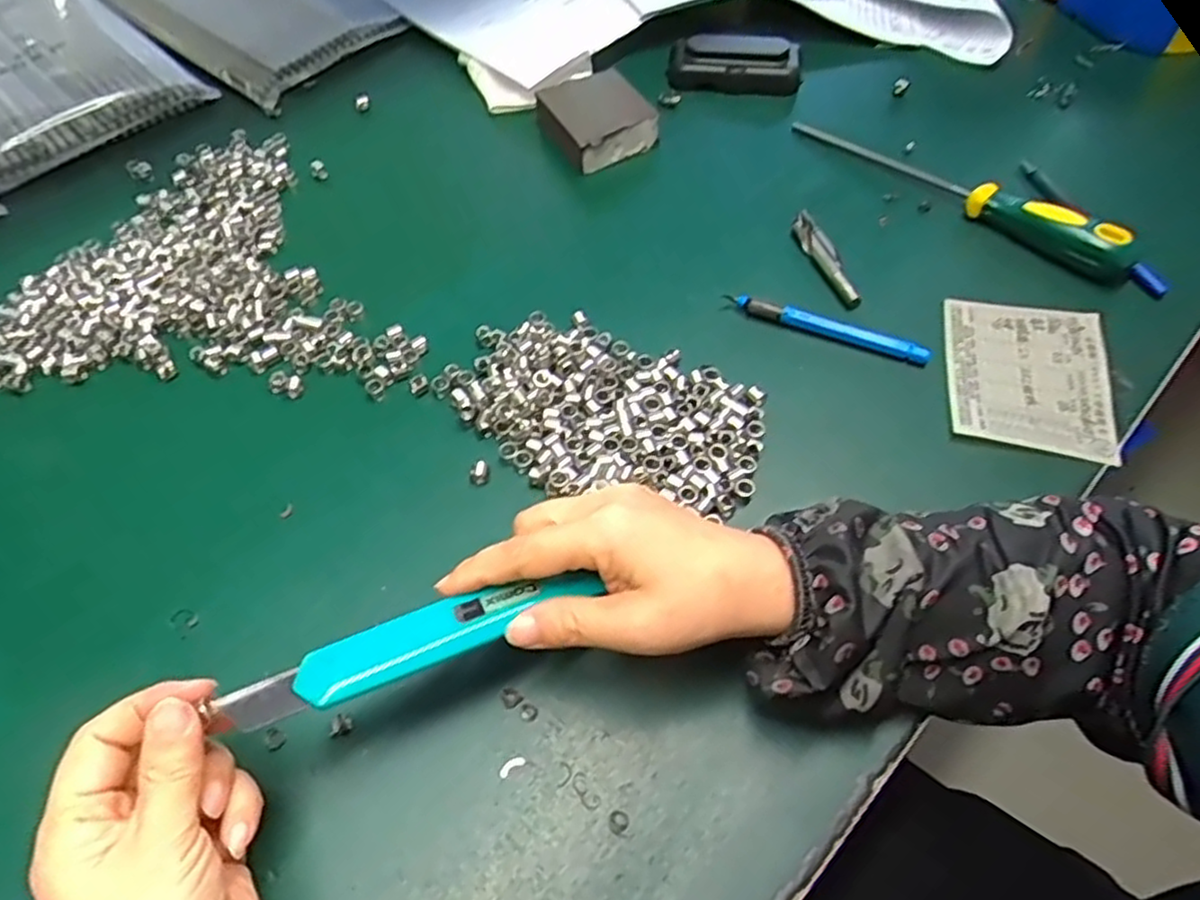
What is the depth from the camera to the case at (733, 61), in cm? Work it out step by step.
Opposite edges: (668, 60), (800, 67)
True span across the line of sight ≈ 10.4 cm
Span in pixels = √((800 − 668)² + (67 − 60)²) = 132 px
Focal length ≈ 720 px
Distance = focal length × true span / span in pixels = 720 × 10.4 / 132 = 56.7 cm
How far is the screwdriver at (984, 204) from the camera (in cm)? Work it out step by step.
Opposite edges: (792, 131), (1135, 247)
True span across the line of sight ≈ 24.9 cm
Span in pixels = √((1135 − 792)² + (247 − 131)²) = 362 px
Distance = focal length × true span / span in pixels = 720 × 24.9 / 362 = 49.5 cm
